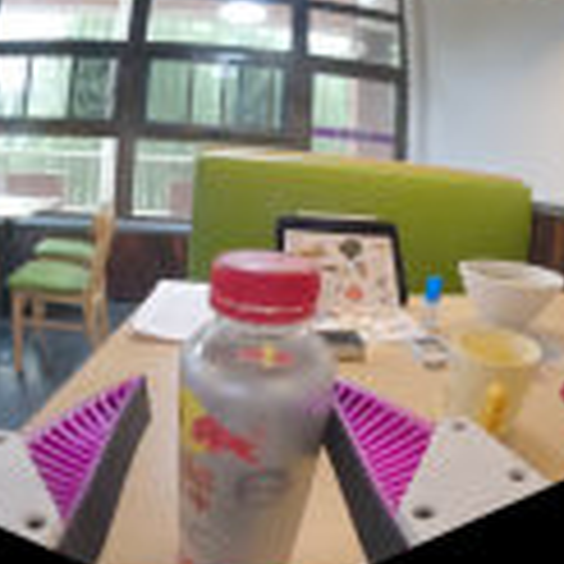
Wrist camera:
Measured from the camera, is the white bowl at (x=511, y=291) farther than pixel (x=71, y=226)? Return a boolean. false
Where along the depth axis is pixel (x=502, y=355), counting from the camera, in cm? 38
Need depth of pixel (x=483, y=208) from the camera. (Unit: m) 1.34
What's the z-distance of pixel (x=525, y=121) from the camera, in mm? 1671
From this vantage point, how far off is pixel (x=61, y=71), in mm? 2354
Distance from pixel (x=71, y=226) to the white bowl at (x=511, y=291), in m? 2.70
